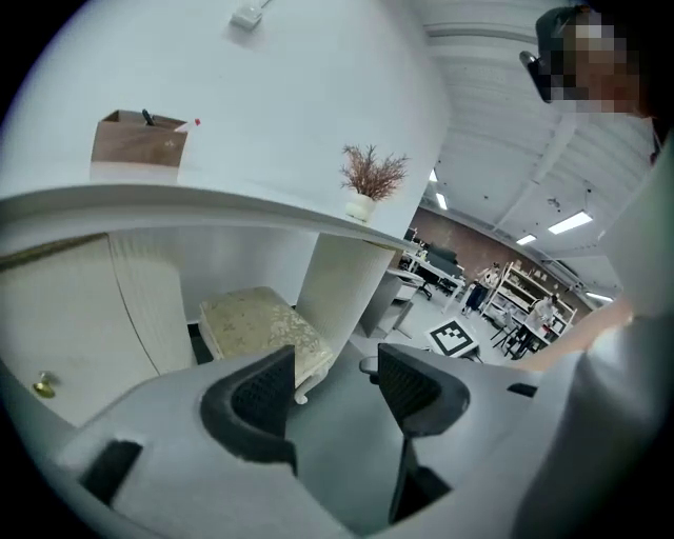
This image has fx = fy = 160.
Of the spot at pixel column 425, row 224 and the spot at pixel column 254, row 232, the one with the larger depth is the spot at pixel column 425, row 224.
Of the spot at pixel column 433, row 379 and the spot at pixel column 324, row 287, the one with the larger depth is the spot at pixel column 324, row 287.
Of the spot at pixel column 423, row 300 and the spot at pixel column 422, row 168, the one with the larger depth is the spot at pixel column 423, row 300.
The z-distance from the camera to the spot at pixel column 390, row 308 is 5.0 feet.
